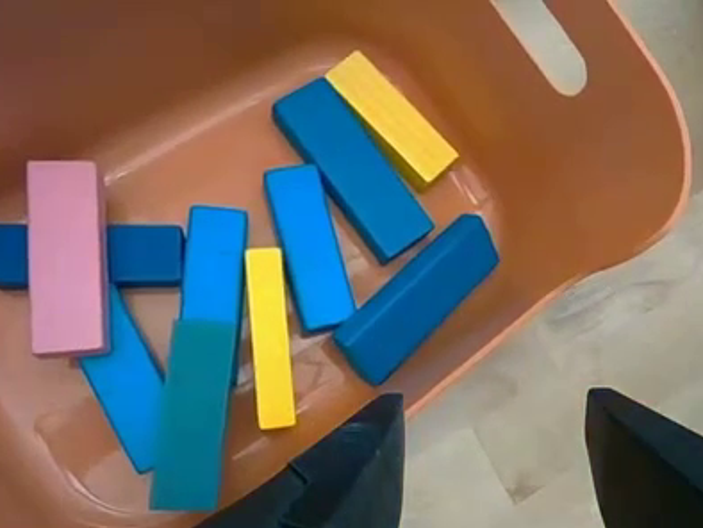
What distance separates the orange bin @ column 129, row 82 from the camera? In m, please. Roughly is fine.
0.23m
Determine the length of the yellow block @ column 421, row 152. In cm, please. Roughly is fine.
7cm
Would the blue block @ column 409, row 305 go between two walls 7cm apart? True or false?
True
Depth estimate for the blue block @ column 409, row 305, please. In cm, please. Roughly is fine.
26cm
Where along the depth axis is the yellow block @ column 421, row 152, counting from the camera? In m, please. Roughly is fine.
0.28m
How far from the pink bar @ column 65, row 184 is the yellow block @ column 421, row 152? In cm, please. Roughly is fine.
15cm
